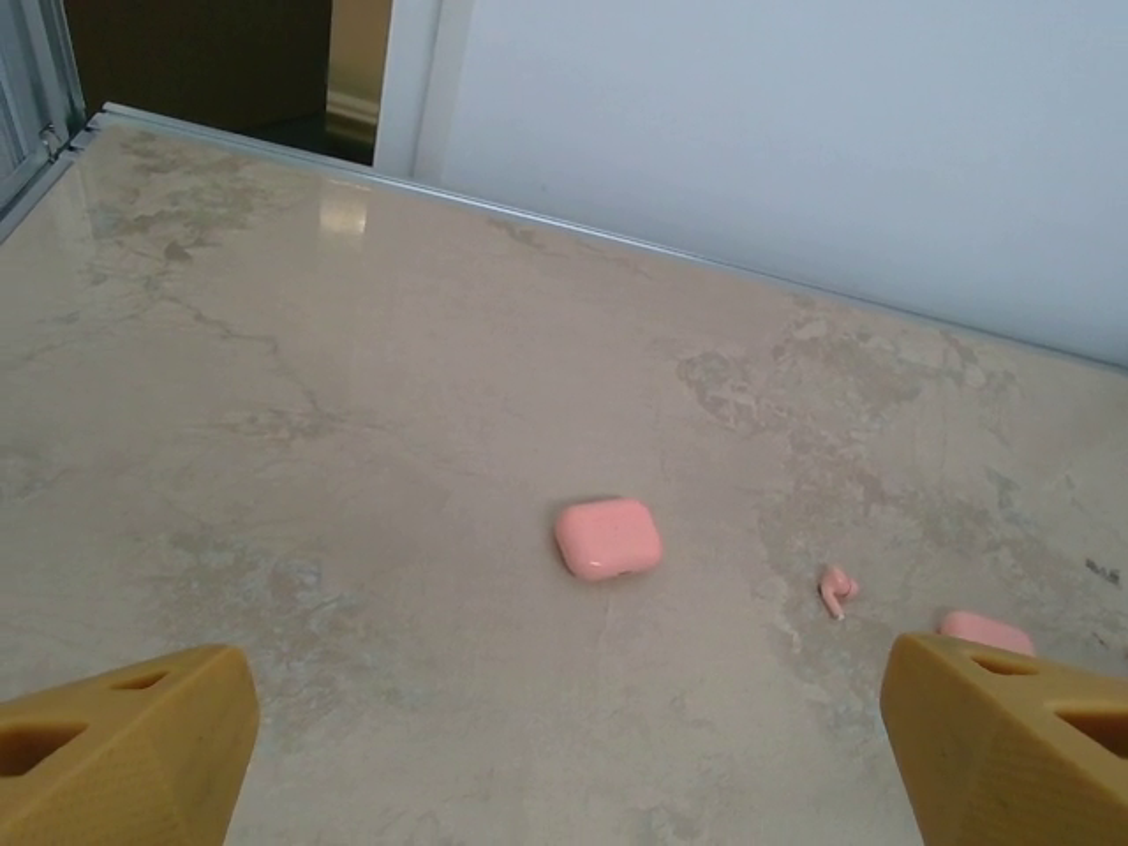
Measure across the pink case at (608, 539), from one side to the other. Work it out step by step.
Physical size ≈ 4.3 cm
Opposite edges: (600, 500), (615, 574)
Size in the image = √((615 − 600)² + (574 − 500)²) = 76 px
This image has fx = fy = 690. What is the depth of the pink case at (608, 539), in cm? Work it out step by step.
Depth = focal length × physical size / size in the image = 690 × 4.3 / 76 = 39.0 cm
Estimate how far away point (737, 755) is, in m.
0.344
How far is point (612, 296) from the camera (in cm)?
56.1
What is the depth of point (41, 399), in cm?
35.7
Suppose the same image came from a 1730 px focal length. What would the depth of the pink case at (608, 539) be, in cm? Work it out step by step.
Depth = focal length × physical size / size in the image = 1730 × 4.3 / 76 = 97.9 cm
